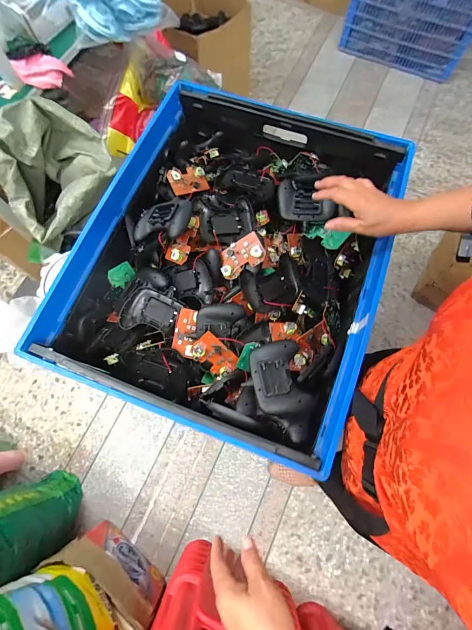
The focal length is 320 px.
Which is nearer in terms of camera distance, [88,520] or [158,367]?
[158,367]

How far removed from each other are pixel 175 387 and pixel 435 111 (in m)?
2.29

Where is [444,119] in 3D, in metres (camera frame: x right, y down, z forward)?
(1.237, -1.157, 1.887)

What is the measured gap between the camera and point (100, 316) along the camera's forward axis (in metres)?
0.66

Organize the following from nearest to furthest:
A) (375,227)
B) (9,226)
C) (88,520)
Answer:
(375,227), (9,226), (88,520)

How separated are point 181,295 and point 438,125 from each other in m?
2.10

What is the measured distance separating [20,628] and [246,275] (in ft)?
2.77

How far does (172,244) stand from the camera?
0.61 metres

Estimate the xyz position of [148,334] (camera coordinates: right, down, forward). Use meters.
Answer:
(-0.174, 0.038, 0.633)

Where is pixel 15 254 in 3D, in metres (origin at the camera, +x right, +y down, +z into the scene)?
(-0.800, -0.219, 1.158)

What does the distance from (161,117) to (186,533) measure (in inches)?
51.99

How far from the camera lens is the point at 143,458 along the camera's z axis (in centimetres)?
124.2

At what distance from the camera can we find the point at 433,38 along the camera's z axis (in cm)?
185.9

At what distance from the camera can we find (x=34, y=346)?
20.42 inches

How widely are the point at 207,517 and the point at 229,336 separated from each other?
0.91 metres

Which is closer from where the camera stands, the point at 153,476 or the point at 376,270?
the point at 376,270

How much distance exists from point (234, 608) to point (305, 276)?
1.547 ft

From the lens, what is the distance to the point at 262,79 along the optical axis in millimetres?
2065

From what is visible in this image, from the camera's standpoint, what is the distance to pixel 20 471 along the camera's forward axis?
1210 mm

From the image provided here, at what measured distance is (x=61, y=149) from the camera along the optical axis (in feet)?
2.94

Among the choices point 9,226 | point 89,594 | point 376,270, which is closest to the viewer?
point 376,270

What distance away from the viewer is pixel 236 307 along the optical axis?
58.9 centimetres

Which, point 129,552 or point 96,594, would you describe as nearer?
point 96,594
